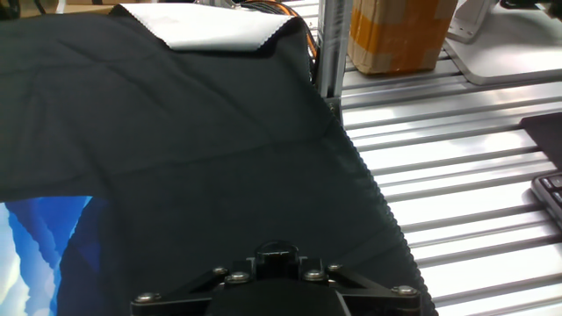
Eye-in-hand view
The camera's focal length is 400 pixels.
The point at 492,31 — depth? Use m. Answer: In camera coordinates, the point at 492,31 has a depth of 0.659 meters.
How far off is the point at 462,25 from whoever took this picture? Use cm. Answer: In this image, the depth of the point at 462,25 is roughly 64.4 centimeters.
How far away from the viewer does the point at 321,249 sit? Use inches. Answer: The range from the camera to the point at 321,249 is 16.1 inches.
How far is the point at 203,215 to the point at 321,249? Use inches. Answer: distance from the point at 203,215 to the point at 321,249 is roughly 5.3 inches
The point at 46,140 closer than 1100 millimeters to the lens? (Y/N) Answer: Y
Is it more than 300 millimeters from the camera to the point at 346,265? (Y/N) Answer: Y
